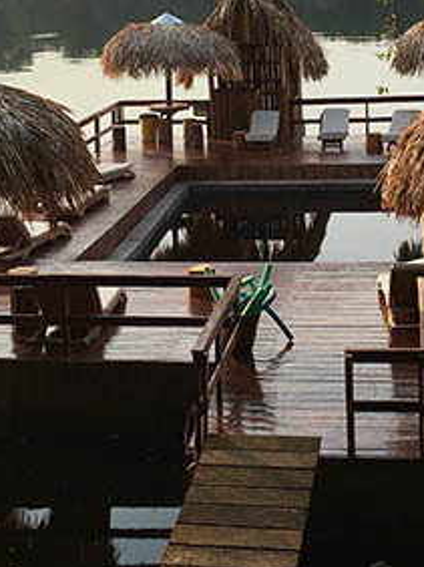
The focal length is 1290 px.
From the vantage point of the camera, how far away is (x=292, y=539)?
715 cm

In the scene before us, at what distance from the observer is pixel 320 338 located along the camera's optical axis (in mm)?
10927

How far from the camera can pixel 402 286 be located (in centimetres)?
1080

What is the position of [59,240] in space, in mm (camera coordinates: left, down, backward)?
(1743, -496, -14718)

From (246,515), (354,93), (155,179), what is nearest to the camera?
(246,515)

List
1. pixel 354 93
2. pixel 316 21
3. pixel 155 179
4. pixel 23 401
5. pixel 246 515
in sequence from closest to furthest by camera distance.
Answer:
pixel 246 515 → pixel 23 401 → pixel 155 179 → pixel 354 93 → pixel 316 21

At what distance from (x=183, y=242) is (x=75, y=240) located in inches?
133

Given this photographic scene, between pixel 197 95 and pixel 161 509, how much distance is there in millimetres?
33119

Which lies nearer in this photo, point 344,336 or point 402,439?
point 402,439

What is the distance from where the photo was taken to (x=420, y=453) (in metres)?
8.33

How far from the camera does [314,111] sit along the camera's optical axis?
39.0m

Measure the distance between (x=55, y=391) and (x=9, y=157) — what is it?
7.22 ft

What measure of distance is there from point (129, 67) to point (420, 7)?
2042 inches

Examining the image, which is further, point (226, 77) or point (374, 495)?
point (226, 77)

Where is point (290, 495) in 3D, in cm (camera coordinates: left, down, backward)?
(-46, 123, -761)

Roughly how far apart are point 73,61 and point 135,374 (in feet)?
139

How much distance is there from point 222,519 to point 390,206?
414cm

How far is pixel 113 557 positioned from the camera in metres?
9.42

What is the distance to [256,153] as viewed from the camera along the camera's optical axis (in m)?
21.0

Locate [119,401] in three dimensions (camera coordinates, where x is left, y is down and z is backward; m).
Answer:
(0.71, 0.90, -9.97)

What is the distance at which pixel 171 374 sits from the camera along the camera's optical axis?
9877 millimetres

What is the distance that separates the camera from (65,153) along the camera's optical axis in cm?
1142

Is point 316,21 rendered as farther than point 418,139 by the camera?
Yes
